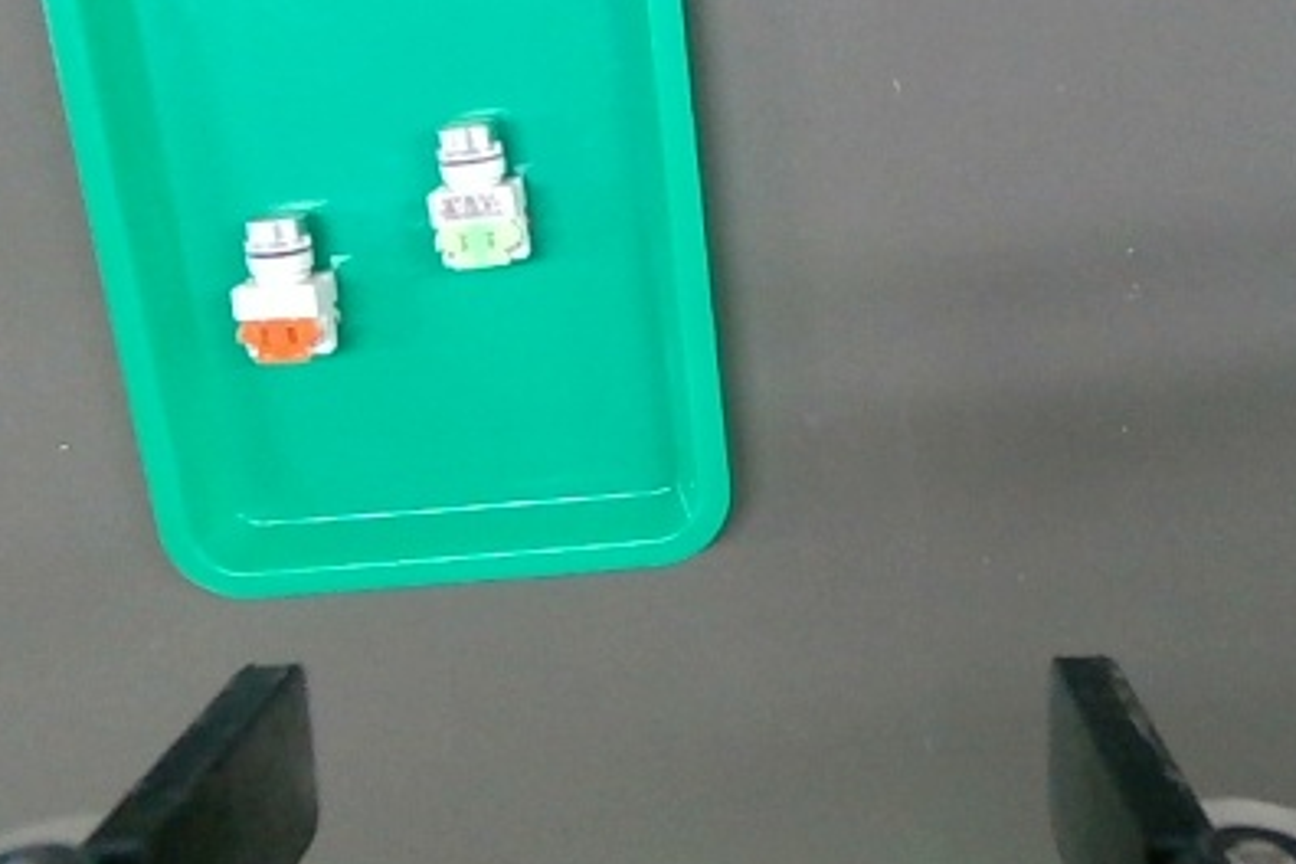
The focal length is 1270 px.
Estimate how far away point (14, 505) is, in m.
0.605
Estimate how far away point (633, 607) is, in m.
0.620
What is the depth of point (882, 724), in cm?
63.7
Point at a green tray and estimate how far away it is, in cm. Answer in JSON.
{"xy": [279, 14], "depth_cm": 54.8}
